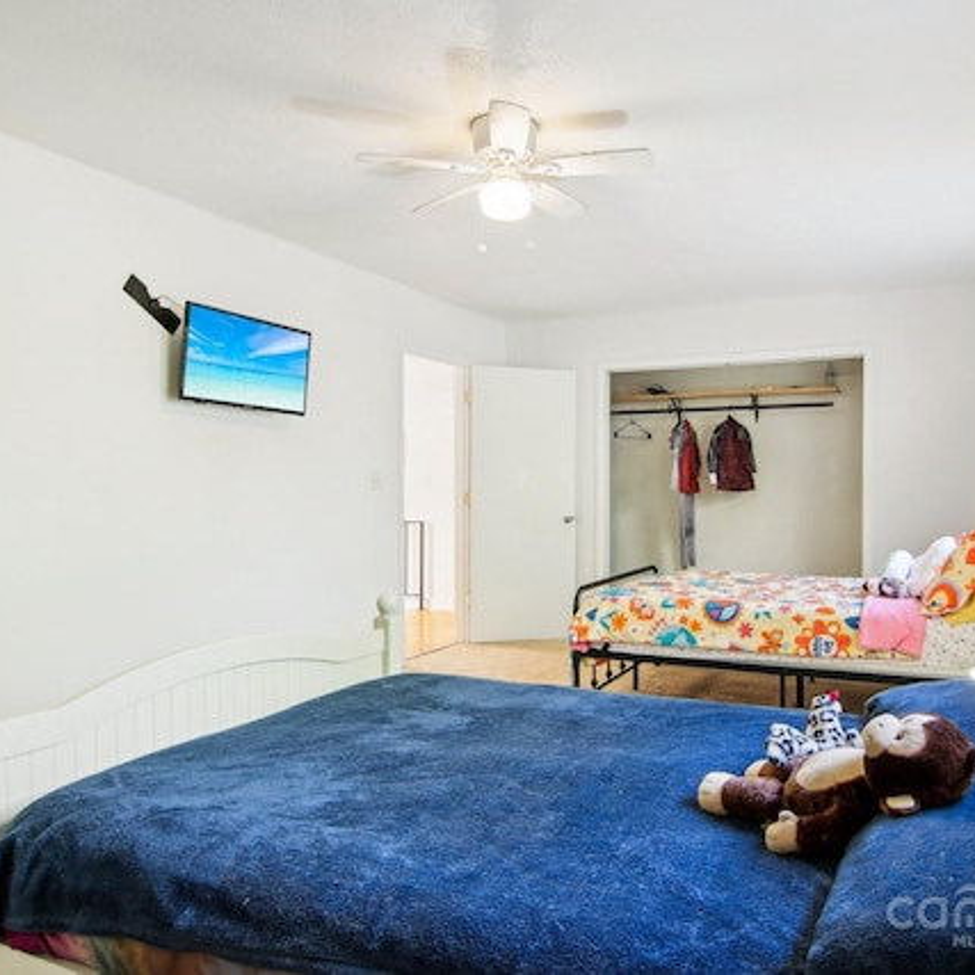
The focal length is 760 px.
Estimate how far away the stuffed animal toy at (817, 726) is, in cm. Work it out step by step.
Edge pixels: (761, 759), (859, 727)
Actual size ≈ 21.5 cm
Size in pixels = sqrt((859 - 761)^2 + (759 - 727)^2) = 103 px
Depth = focal length * actual size / size in pixels = 760 * 21.5 / 103 = 158.6 cm
